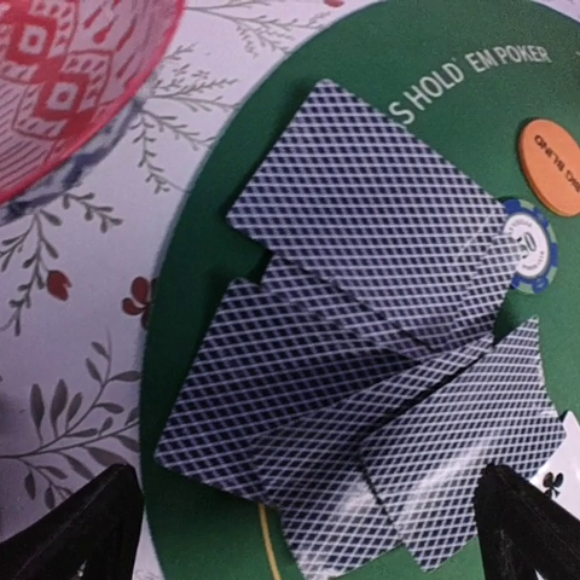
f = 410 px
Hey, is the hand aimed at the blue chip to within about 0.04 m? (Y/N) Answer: N
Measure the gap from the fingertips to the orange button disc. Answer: 0.172 m
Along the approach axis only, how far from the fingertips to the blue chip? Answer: 0.088 m
